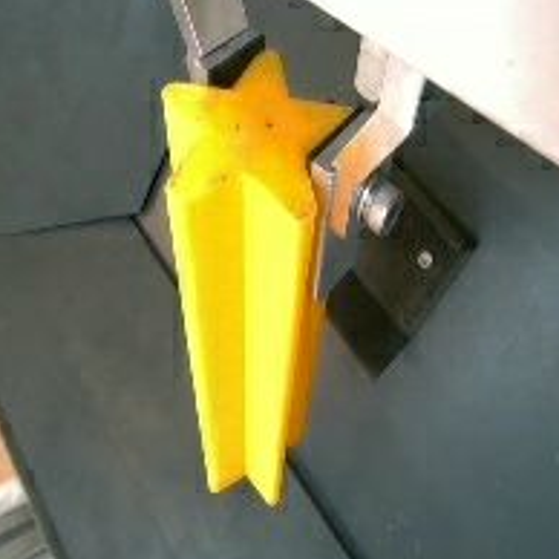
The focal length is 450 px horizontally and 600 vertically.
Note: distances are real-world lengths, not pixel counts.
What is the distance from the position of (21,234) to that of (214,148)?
1.605 feet

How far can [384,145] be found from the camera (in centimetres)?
10.9

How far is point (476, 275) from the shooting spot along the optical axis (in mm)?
350

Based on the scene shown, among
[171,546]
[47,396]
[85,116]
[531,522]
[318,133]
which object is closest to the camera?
[318,133]

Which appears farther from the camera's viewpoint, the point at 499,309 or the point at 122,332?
the point at 122,332

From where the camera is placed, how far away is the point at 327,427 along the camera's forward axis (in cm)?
41.9

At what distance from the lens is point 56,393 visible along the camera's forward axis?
0.446 metres

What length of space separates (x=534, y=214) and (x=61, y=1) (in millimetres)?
438

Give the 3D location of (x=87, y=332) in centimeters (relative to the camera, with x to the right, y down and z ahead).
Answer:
(-20.7, 4.3, 47.3)

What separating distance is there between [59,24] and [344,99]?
285 mm

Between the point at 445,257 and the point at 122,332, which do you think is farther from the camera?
the point at 122,332

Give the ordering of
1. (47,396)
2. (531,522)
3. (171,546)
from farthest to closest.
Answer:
(47,396), (171,546), (531,522)

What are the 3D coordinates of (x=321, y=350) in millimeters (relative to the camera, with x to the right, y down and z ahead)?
(38, 49, 417)

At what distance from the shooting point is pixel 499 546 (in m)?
0.348

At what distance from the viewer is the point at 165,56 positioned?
18.02 inches

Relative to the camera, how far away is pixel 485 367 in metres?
0.349

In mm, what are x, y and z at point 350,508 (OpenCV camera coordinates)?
(65, 159, 410)

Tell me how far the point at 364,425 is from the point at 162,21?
0.348 meters

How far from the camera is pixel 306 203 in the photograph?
0.112 m

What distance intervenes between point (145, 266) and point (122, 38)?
0.590 feet

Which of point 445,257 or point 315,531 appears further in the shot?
point 315,531

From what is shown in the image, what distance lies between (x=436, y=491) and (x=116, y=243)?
38.8 cm

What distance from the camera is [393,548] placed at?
391mm
